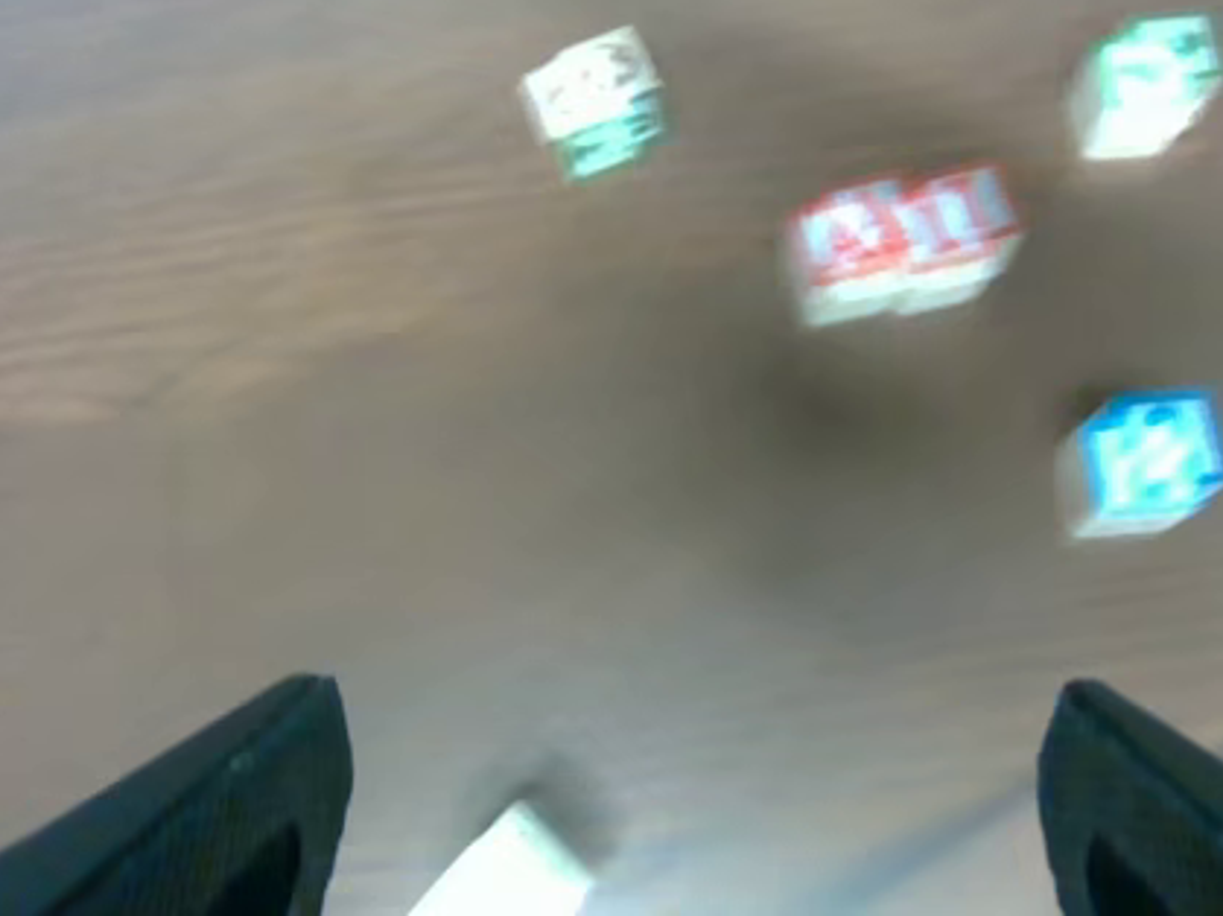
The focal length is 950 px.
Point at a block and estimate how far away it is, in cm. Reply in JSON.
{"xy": [1151, 80], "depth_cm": 31.5}
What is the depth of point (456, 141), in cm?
36.7
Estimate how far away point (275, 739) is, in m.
0.081
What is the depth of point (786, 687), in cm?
28.8
